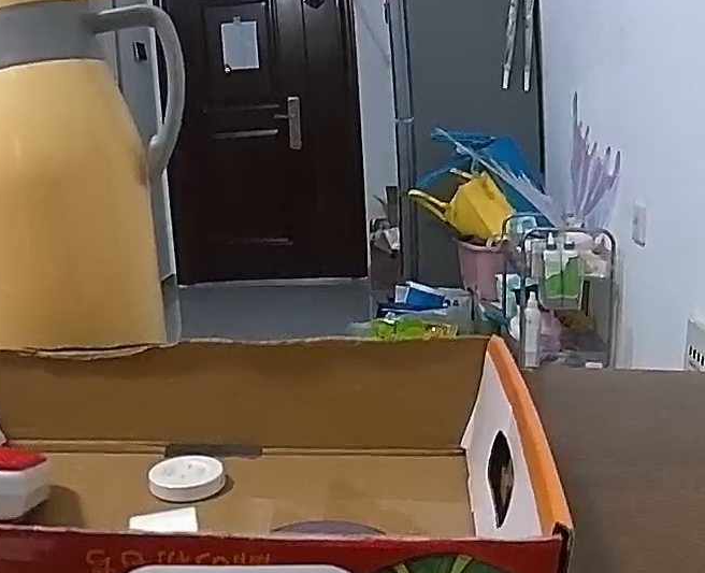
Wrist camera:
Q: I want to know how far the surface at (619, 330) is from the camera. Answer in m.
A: 1.994 m
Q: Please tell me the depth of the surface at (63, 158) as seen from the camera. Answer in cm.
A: 49.5 cm
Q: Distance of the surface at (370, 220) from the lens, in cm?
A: 455.9 cm
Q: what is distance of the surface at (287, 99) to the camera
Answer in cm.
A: 455.7 cm
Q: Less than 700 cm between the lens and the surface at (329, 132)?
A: yes
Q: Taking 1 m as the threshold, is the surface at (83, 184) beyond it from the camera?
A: no
